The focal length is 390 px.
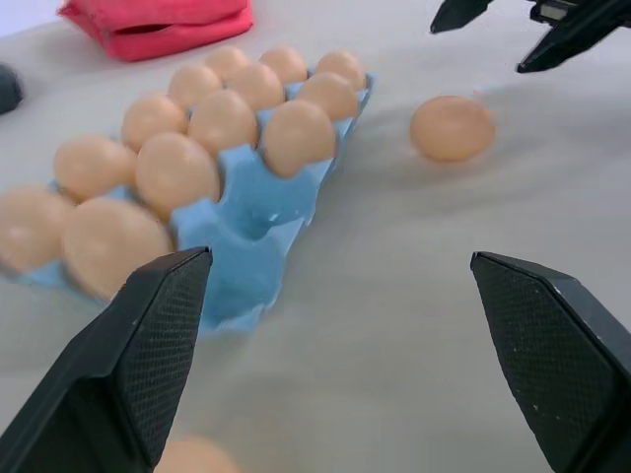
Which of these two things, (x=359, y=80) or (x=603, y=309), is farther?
(x=359, y=80)

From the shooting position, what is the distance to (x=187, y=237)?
166 mm

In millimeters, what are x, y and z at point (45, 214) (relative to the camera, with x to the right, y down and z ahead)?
(-123, -11, 176)

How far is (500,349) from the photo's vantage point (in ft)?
0.294

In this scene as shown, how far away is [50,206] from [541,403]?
203 millimetres

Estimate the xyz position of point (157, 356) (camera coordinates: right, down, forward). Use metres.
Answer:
(-0.028, 0.021, 0.067)

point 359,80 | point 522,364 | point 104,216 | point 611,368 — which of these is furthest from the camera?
point 359,80

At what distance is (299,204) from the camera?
0.197m

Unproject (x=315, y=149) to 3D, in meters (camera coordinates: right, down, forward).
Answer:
(0.000, -0.046, 0.200)

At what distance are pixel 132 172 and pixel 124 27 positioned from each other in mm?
289

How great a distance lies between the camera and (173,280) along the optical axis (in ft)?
0.249

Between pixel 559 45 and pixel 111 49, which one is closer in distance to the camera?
pixel 559 45

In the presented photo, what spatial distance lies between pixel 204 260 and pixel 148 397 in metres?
0.040

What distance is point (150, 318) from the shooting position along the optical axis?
0.215 feet

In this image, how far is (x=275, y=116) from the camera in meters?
0.204

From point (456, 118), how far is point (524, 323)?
160 mm

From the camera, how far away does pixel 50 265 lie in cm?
16.2

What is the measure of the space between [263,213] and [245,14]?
0.363 m

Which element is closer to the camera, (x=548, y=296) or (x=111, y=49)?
(x=548, y=296)

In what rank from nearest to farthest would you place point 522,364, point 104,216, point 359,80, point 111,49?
1. point 522,364
2. point 104,216
3. point 359,80
4. point 111,49

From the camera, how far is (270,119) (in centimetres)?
20.7

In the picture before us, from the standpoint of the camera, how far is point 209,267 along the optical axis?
10.3cm

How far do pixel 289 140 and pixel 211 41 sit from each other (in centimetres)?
32.4
